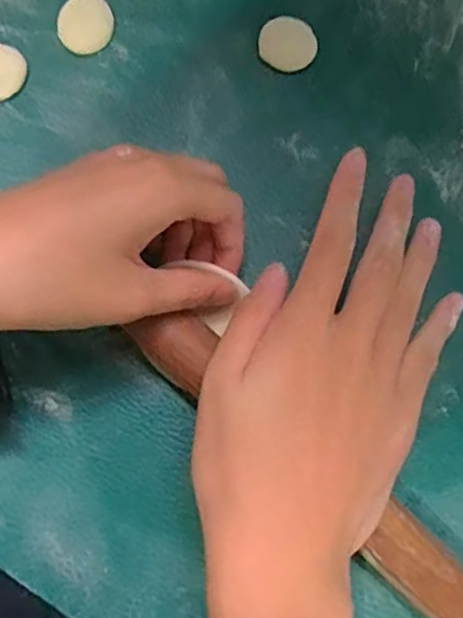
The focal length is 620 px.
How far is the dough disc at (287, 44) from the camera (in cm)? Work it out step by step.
Endpoints: (257, 44), (318, 44)
True span ≈ 3.0 cm
Span in the image = 318 - 257 = 61 px
Distance = focal length × true span / span in the image = 620 × 3.0 / 61 = 30.5 cm
